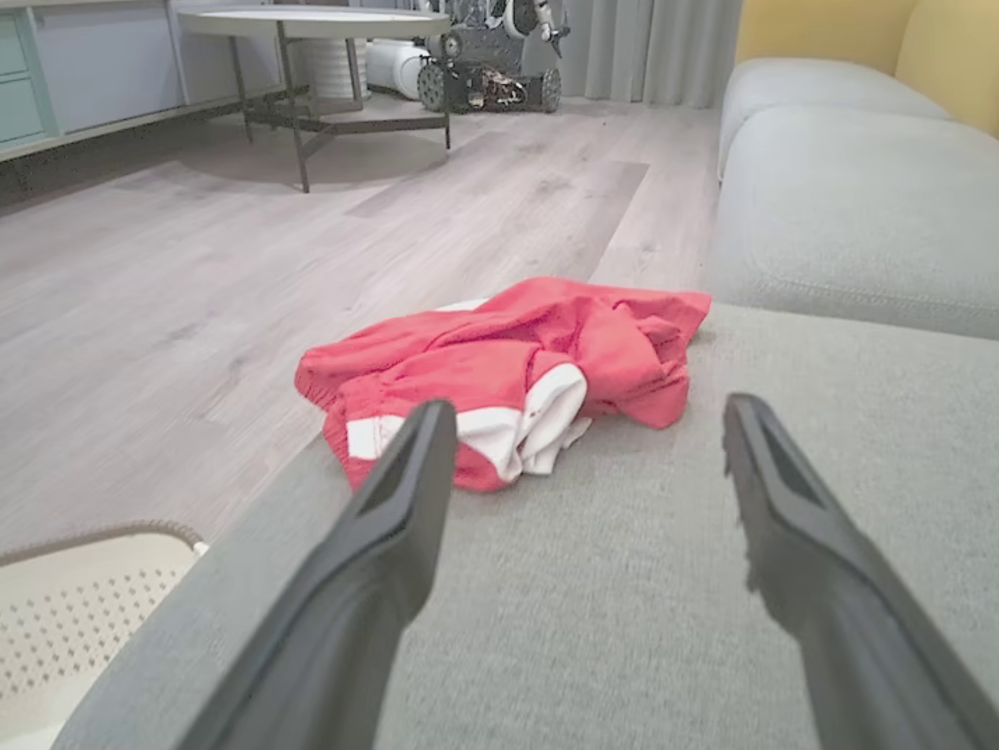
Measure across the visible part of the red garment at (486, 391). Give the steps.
True span ≈ 23.1 cm
Opposite edges: (327, 438), (694, 332)
Span in the image = sqrt((694 - 327)^2 + (438 - 332)^2) = 382 px
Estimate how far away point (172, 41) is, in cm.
217.5
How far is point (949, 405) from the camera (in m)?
0.419
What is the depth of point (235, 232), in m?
1.706
